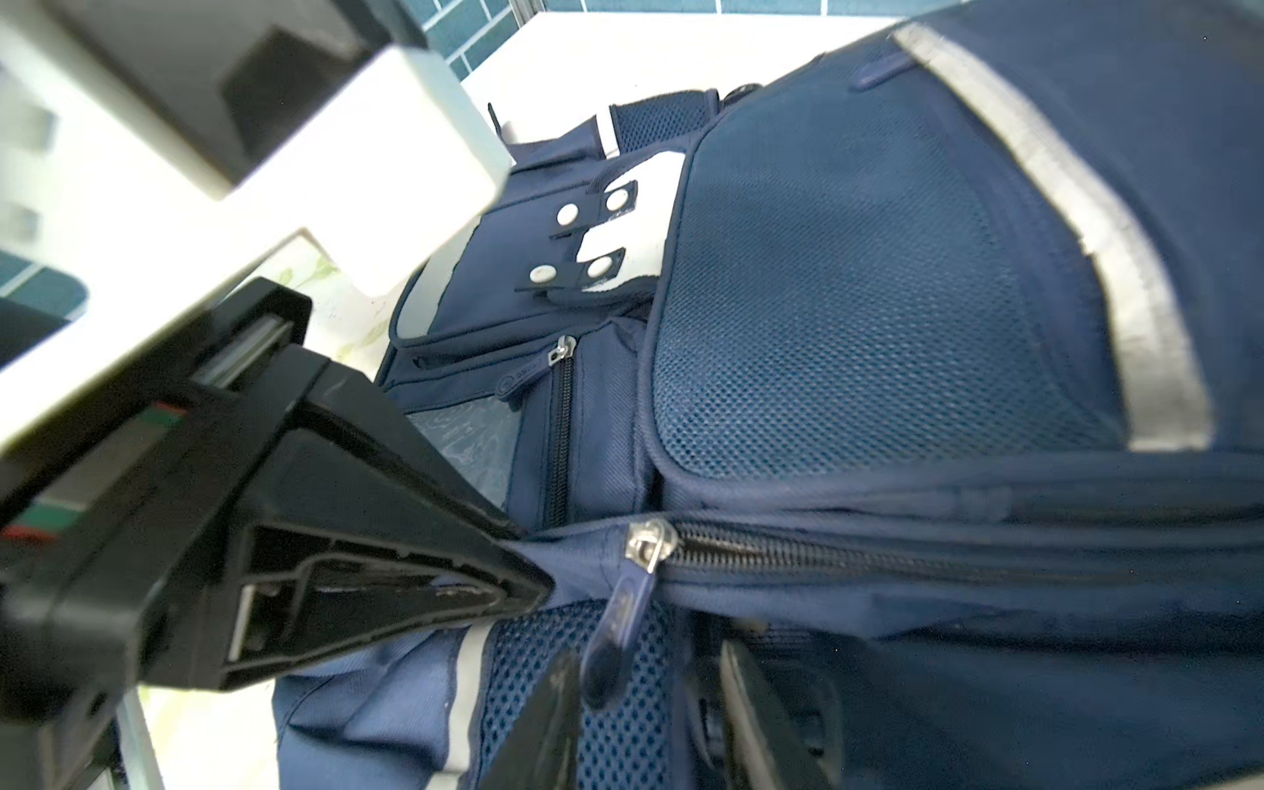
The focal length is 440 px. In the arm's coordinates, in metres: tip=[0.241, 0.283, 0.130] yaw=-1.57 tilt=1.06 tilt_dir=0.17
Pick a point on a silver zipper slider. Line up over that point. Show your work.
Silver zipper slider: pixel (650, 541)
Going straight down, the gripper lands at: (666, 675)
Offset right in the picture ≈ 0.004 m
Offset up in the picture ≈ 0.024 m
Picture right, in the arm's axes = (cos(yaw), sin(yaw)) = (cos(-1.57), sin(-1.57)) = (0.001, -1.000)
Picture up, in the arm's axes = (-sin(yaw), cos(yaw)) = (1.000, 0.001)
Move = offset right * picture right + offset up * picture up = 0.004 * (0.001, -1.000) + 0.024 * (1.000, 0.001) = (0.024, -0.004) m
Target = tip + move = (0.241, 0.283) + (0.024, -0.004) = (0.265, 0.279) m
Distance to move = sqrt(0.024^2 + (-0.004)^2) = 0.024 m
Lined up before the move (within 0.02 m)? 0.024 >= 0.02, so no
